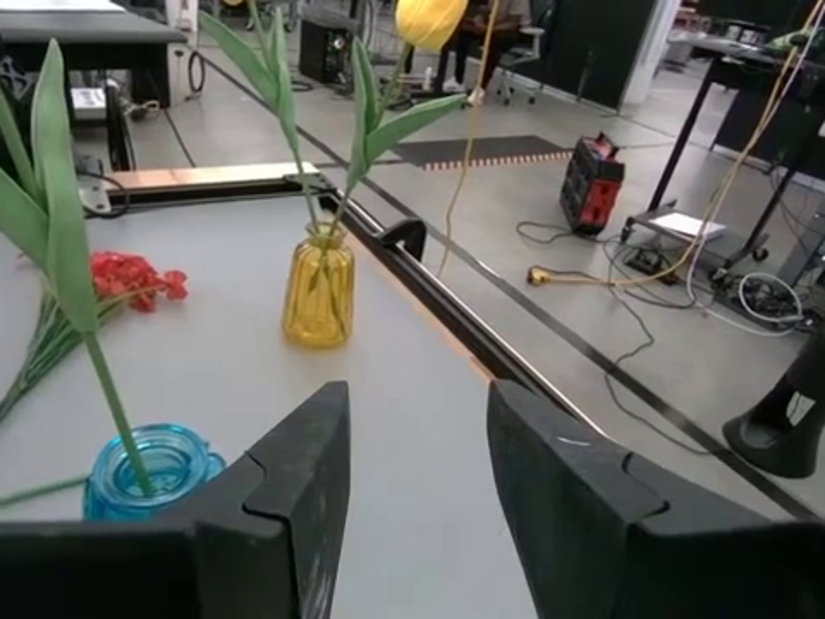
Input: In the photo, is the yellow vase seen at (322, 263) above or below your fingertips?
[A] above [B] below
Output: [A] above
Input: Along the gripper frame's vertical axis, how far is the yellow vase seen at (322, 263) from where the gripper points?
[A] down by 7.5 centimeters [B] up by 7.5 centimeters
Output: [A] down by 7.5 centimeters
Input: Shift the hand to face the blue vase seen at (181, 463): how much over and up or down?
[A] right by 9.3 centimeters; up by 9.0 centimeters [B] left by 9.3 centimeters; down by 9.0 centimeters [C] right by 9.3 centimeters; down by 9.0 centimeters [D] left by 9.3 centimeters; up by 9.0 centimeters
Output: [B] left by 9.3 centimeters; down by 9.0 centimeters
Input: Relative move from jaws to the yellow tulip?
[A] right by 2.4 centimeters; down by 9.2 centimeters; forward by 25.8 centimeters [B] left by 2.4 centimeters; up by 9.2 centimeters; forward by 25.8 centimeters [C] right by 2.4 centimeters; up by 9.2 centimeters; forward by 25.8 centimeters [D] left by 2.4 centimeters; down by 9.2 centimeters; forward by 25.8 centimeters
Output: [C] right by 2.4 centimeters; up by 9.2 centimeters; forward by 25.8 centimeters
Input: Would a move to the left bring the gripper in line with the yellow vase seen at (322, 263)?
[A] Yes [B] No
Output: [A] Yes
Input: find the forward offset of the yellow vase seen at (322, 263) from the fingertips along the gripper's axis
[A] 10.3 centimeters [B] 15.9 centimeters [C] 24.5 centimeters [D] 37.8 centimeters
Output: [D] 37.8 centimeters
